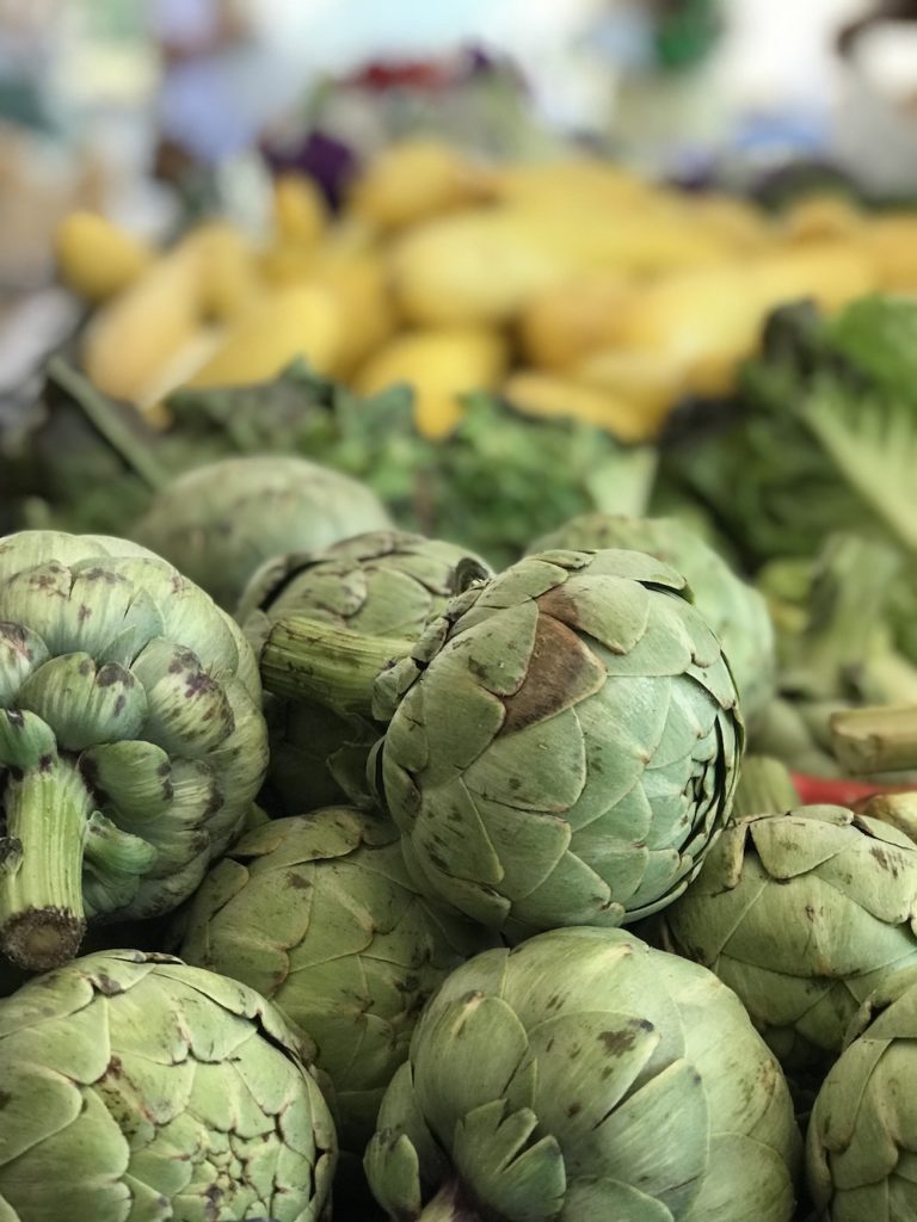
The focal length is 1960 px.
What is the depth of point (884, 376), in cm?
90.5
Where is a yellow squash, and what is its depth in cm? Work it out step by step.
Pixel: (437, 371)
Edge pixels: (356, 387), (506, 357)
Span in pixels = √((506 - 356)² + (387 - 357)²) = 153 px
True span ≈ 7.6 cm
Distance = focal length × true span / span in pixels = 1960 × 7.6 / 153 = 97.4 cm
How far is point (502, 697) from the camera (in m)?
0.477
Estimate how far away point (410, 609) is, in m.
0.542
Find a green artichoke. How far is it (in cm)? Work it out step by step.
Pixel: (560, 742)
Edge pixels: (482, 921), (645, 559)
Span in pixels = √((645 - 482)² + (921 - 559)²) = 397 px
True span ≈ 9.7 cm
Distance = focal length × true span / span in pixels = 1960 × 9.7 / 397 = 47.9 cm
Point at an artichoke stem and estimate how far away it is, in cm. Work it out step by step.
Pixel: (326, 664)
Edge pixels: (259, 656), (405, 656)
Span in pixels = 405 - 259 = 146 px
True span ≈ 3.9 cm
Distance = focal length × true span / span in pixels = 1960 × 3.9 / 146 = 52.4 cm
